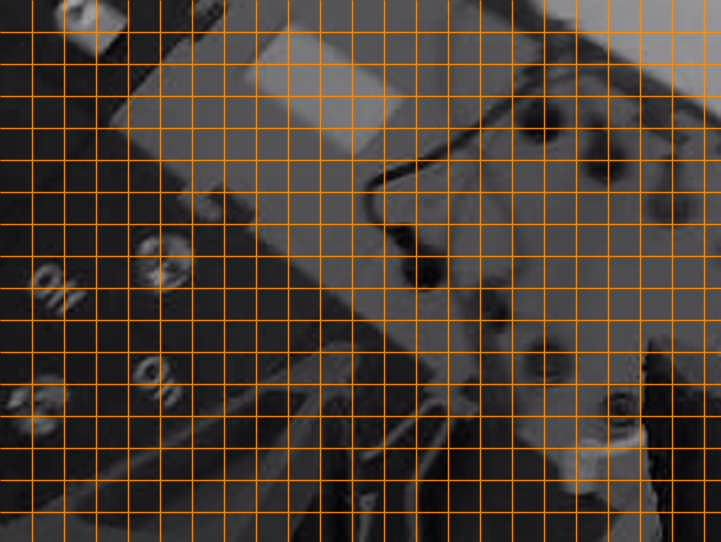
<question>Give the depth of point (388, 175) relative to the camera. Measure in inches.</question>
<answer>That's 14.0 in.</answer>
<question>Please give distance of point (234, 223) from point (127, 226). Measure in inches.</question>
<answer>Looks like 1.3 in.</answer>
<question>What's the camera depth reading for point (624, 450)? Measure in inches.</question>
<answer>It's roughly 12.4 in from the lens.</answer>
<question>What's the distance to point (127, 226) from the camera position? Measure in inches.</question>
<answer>14.6 in, roughly.</answer>
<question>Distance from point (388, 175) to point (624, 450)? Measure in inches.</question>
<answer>Somewhere around 4.1 in.</answer>
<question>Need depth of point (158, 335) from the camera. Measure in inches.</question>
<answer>Roughly 14.0 in.</answer>
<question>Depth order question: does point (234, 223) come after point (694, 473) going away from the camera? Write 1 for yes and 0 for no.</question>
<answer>1</answer>
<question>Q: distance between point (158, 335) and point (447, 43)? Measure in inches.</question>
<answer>About 4.9 in apart.</answer>
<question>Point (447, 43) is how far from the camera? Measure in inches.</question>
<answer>Looks like 14.4 in.</answer>
